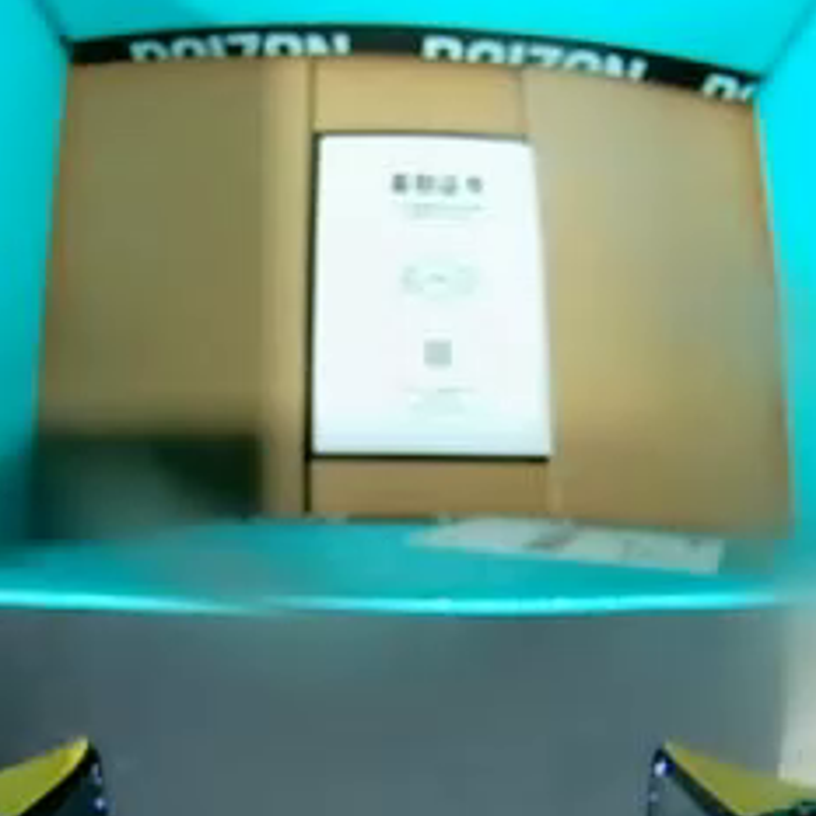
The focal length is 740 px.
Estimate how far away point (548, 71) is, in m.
0.341
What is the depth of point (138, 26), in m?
0.305
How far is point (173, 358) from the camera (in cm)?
34.5
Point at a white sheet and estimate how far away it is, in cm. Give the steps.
Pixel: (432, 299)
Endpoints: (312, 294), (543, 298)
Apparent size = sqrt((543 - 312)^2 + (298 - 294)^2) = 231 px
Physical size: about 11.2 cm
Distance from the camera = focal length * physical size / apparent size = 740 * 11.2 / 231 = 35.9 cm
